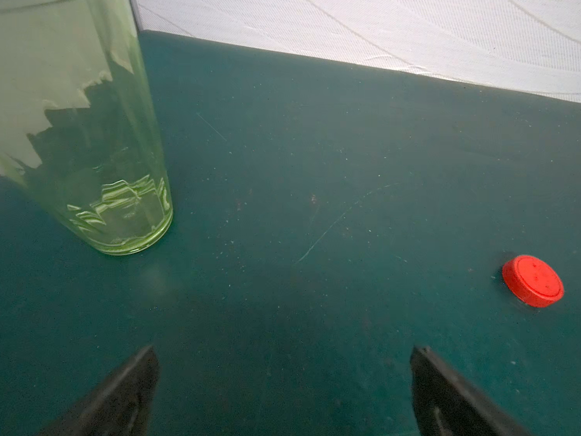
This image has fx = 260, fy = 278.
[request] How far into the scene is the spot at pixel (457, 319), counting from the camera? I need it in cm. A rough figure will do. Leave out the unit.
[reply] 17
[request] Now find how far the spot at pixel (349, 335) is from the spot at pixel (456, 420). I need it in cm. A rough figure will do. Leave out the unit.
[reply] 10
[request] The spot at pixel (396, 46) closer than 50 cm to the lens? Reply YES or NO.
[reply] YES
